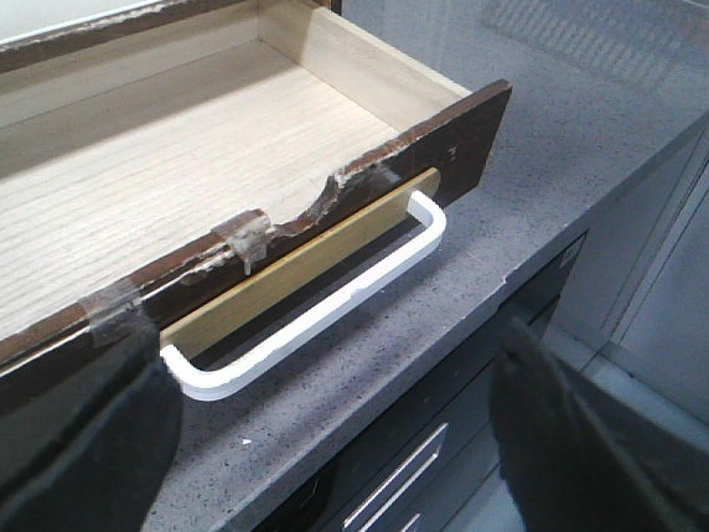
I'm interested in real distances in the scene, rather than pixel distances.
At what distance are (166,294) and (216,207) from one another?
0.131 metres

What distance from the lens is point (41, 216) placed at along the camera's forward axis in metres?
0.342

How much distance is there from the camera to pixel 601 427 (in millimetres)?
80

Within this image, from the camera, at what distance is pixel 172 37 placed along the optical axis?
0.437m

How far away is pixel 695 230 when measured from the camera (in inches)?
38.68

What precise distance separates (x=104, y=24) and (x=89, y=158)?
3.51 inches

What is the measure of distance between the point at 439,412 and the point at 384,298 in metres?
0.170

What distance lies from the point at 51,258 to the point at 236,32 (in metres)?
0.243

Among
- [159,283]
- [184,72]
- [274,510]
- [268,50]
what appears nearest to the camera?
[159,283]

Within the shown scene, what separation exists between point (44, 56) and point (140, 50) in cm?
12.2

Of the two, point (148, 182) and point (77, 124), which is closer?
point (148, 182)

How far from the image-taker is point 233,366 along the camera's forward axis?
0.824ft

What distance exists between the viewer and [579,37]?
79.3 centimetres

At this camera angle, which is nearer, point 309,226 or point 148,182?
point 309,226

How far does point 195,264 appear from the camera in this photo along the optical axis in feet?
0.794

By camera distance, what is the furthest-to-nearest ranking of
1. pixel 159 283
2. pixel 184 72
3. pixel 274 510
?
pixel 184 72, pixel 274 510, pixel 159 283

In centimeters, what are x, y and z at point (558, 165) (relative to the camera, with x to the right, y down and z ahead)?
(20.0, -9.9, 60.0)

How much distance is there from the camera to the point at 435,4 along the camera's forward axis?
33.73 inches

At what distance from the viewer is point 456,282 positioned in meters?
0.488

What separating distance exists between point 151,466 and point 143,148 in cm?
32.7

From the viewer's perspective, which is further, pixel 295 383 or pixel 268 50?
pixel 268 50

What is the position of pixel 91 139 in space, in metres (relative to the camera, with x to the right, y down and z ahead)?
(-0.171, -0.082, 0.389)

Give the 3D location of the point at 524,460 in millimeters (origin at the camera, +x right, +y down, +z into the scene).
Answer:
(28, 32, 102)
